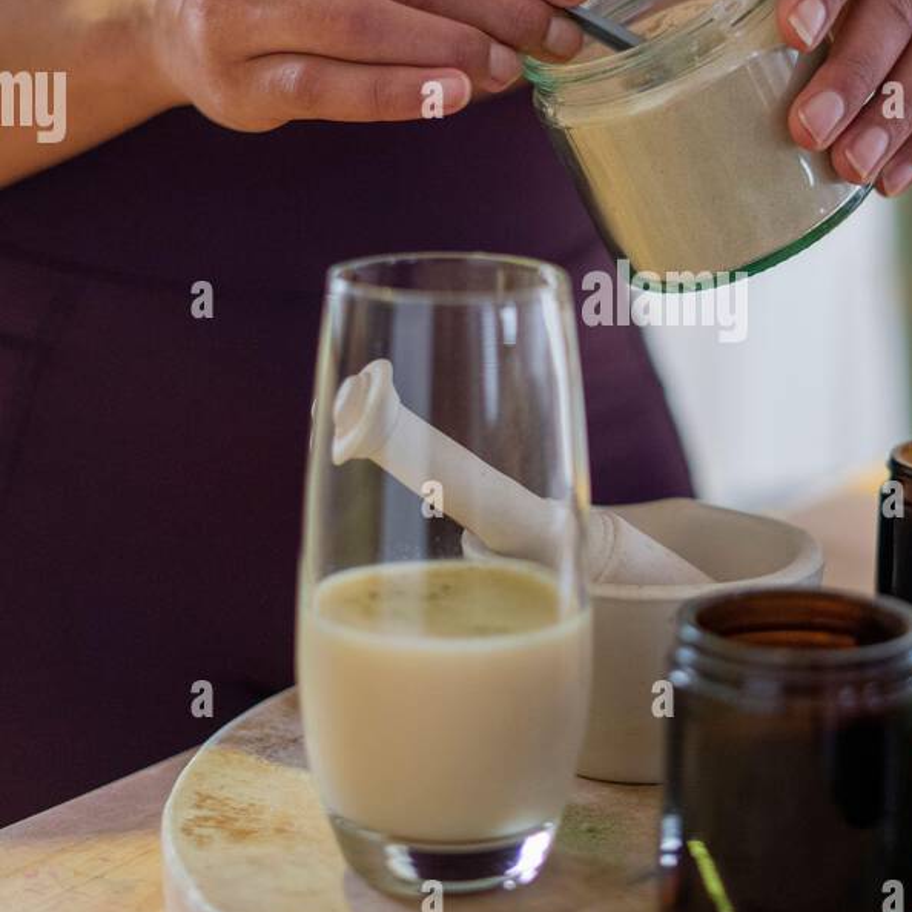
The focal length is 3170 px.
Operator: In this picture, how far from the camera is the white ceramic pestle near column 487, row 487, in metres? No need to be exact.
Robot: Around 0.75 meters.
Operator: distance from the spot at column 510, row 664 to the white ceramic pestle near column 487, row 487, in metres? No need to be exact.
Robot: My estimate is 0.04 meters.
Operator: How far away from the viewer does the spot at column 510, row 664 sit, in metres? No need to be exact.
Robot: The spot at column 510, row 664 sits about 0.74 meters away.
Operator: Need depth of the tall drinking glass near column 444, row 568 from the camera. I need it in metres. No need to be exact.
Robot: Approximately 0.76 meters.
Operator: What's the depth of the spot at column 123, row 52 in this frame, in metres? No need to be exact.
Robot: Somewhere near 0.91 meters.
